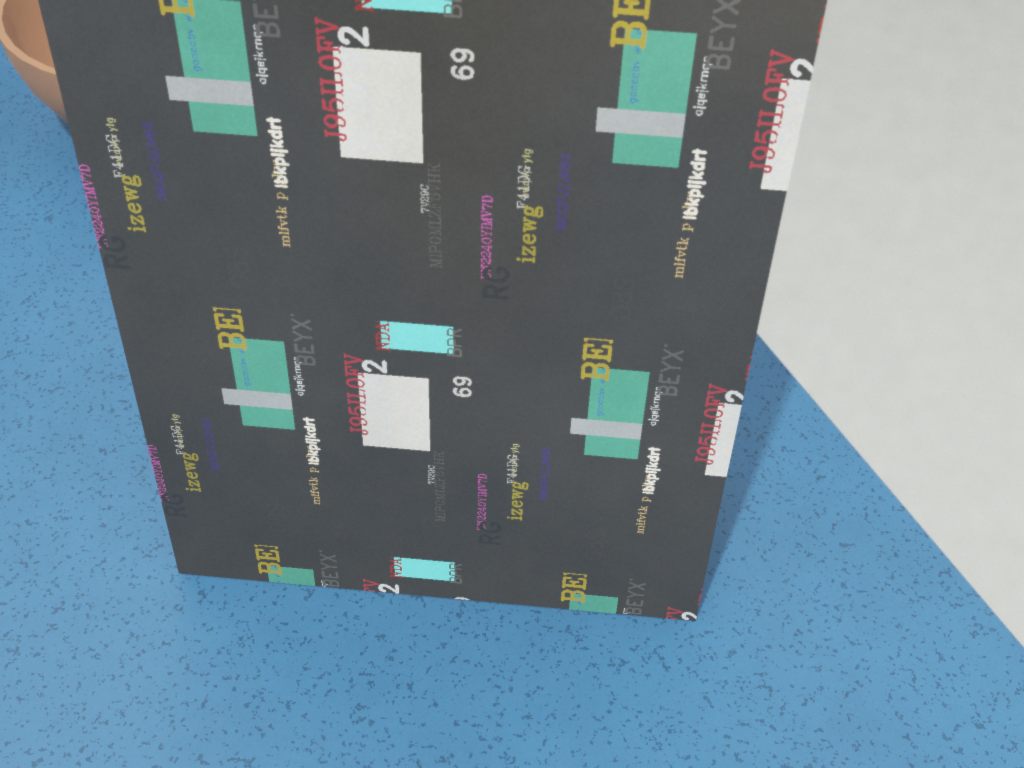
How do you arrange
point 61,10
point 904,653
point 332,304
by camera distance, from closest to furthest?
1. point 61,10
2. point 332,304
3. point 904,653

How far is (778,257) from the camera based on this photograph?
1.87 m

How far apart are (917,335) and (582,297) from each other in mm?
1573

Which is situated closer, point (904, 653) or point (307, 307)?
point (307, 307)

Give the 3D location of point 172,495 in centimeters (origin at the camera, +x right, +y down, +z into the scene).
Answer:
(-8.8, 2.9, 33.1)

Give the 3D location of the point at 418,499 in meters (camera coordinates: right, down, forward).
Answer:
(-0.024, 0.029, 0.323)

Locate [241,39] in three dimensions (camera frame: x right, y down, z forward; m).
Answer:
(-0.050, -0.064, 0.238)

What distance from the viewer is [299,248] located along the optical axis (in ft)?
0.89

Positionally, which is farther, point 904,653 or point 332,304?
point 904,653

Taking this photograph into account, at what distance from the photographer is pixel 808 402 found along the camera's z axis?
0.41 meters

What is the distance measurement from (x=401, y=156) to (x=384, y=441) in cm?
8.3

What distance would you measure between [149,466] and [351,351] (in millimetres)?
123

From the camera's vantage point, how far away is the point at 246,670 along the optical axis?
13.10 inches

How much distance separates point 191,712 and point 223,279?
0.382 ft

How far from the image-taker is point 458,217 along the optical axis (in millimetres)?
261

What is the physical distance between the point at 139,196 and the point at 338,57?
5.7 centimetres

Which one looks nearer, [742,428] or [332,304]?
[332,304]

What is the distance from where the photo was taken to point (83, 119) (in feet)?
0.83

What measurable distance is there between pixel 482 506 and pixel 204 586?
0.09 metres

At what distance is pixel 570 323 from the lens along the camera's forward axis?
0.913 feet

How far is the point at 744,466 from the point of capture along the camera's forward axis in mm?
390

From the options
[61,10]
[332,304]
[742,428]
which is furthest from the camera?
[742,428]

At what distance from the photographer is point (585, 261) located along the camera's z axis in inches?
10.48
